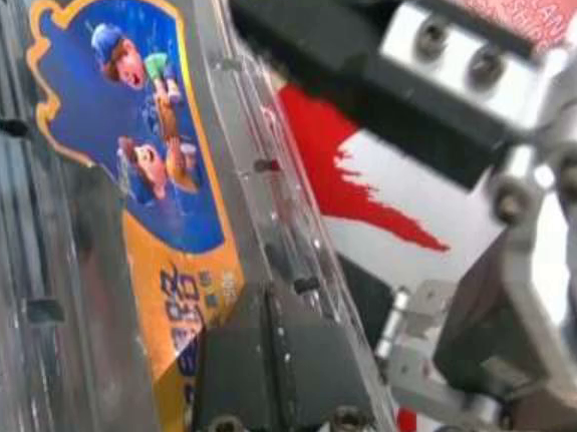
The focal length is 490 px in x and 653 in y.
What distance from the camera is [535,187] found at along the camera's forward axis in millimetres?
83

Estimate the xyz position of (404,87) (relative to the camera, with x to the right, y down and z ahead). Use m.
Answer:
(0.020, -0.017, 0.092)

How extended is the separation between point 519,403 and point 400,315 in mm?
55

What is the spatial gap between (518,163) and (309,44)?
0.042 meters

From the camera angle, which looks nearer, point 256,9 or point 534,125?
point 534,125

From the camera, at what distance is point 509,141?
8.6cm

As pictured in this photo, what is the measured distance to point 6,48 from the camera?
12.1 centimetres

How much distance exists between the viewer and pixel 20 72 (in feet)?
0.397

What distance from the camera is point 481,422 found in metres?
0.161

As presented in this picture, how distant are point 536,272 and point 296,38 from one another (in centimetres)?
5.5

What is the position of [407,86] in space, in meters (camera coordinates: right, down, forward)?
(0.021, -0.017, 0.092)

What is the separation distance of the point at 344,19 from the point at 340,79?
1.0 cm

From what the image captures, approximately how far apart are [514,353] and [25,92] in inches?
5.40

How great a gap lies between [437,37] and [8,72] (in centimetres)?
10.1

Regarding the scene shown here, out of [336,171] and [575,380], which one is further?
[336,171]

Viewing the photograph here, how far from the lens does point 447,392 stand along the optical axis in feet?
0.558

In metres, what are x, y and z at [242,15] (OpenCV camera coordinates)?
(-0.010, -0.032, 0.108)

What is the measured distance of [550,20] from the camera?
0.272 m

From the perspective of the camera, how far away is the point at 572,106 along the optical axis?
0.080m

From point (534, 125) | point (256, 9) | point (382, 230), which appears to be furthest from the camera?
point (382, 230)

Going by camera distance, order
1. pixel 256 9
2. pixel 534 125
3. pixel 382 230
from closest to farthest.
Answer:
1. pixel 534 125
2. pixel 256 9
3. pixel 382 230

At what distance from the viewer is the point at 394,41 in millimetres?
94

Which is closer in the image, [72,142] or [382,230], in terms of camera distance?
[72,142]
